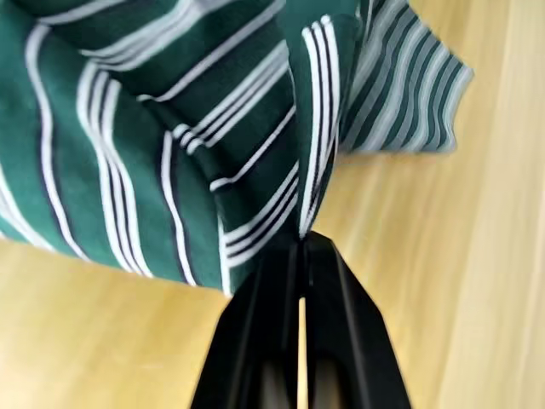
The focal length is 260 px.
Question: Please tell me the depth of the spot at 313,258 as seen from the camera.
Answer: 73 mm

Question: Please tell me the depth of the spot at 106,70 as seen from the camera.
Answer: 145 mm

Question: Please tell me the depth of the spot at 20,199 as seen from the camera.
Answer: 120 mm

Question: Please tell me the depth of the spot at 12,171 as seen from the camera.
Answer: 118 mm

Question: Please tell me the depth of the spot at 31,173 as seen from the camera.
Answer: 119 mm

